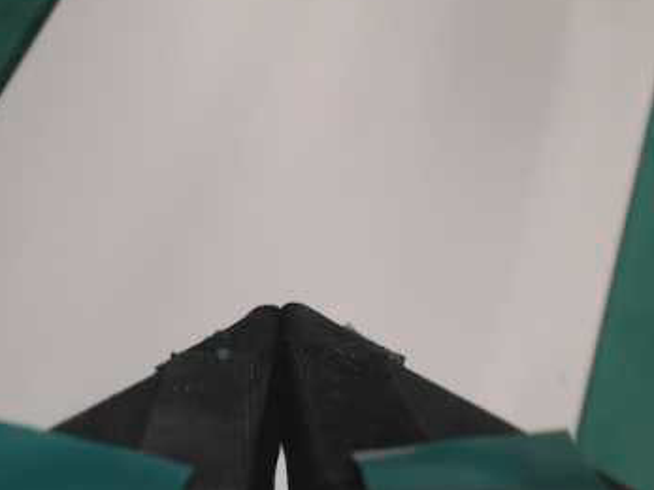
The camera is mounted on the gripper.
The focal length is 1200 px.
[INFO] the surface at (x=225, y=110) depth value: 38 centimeters
[INFO] depth reading for the surface at (x=114, y=291): 34 centimeters
[INFO] depth reading for the surface at (x=0, y=163): 36 centimeters
